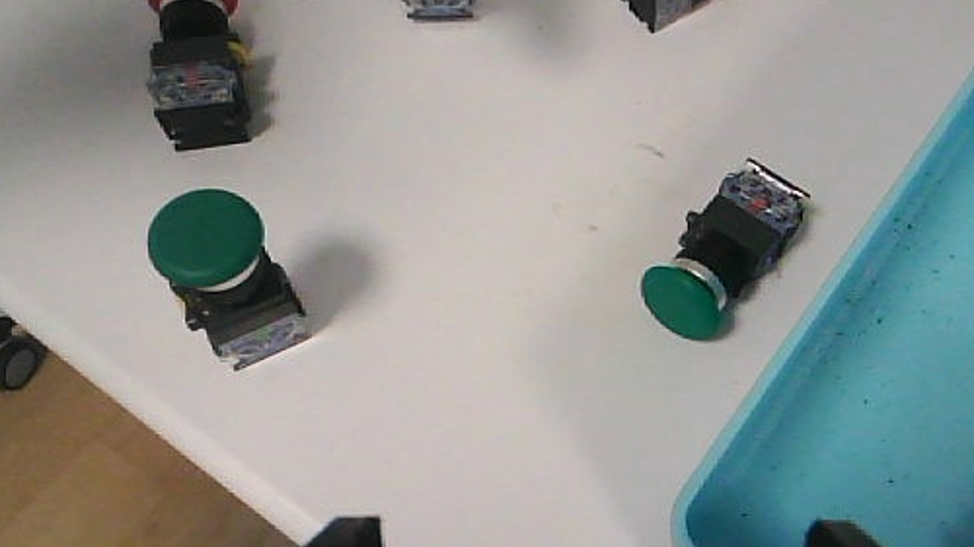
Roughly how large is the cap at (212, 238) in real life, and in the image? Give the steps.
Actual span ≈ 3.6 cm
Endpoints: (149, 238), (262, 238)
Span in the image = 262 − 149 = 113 px
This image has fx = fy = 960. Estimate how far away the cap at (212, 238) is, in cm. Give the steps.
Depth = focal length × actual span / span in the image = 960 × 3.6 / 113 = 30.6 cm
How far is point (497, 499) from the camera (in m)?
0.374
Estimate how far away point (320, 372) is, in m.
0.390
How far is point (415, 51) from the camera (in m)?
0.463
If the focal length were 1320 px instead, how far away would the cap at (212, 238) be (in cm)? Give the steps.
Depth = focal length × actual span / span in the image = 1320 × 3.6 / 113 = 42.1 cm
